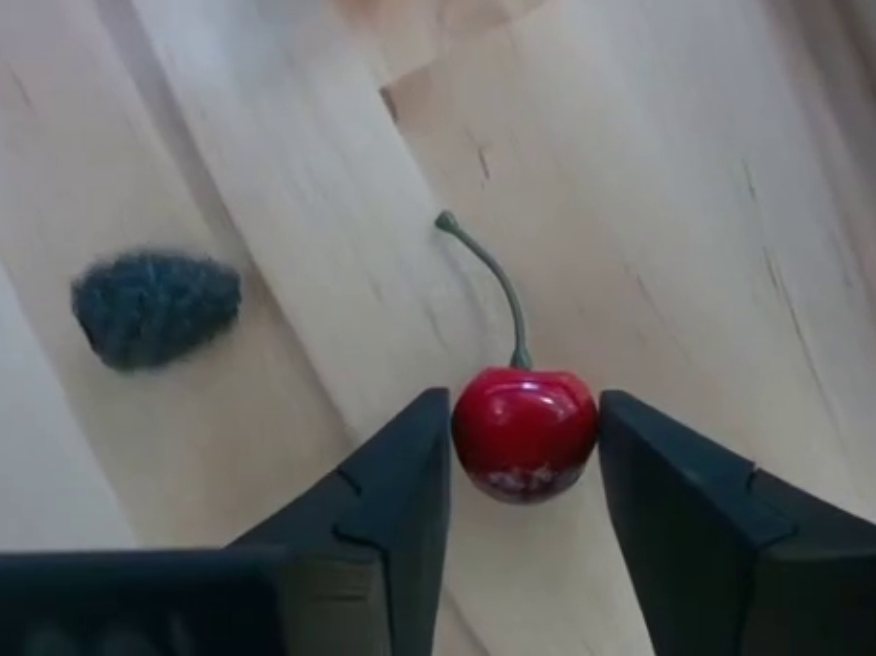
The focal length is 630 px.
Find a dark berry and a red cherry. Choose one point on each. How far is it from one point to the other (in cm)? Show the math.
Dark berry: pixel (155, 308), depth ≈ 10.6 cm
Red cherry: pixel (523, 433), depth ≈ 9.9 cm
Difference across the image ≈ 6.5 cm
Depth difference = 10.6 - 9.9 = 0.7 cm
Straight-line distance = √(difference across the image² + depth difference²) = √(6.5² + 0.7²) = 6.5 cm
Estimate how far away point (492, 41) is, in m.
0.14
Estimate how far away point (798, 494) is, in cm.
6.9
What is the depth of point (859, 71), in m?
0.13
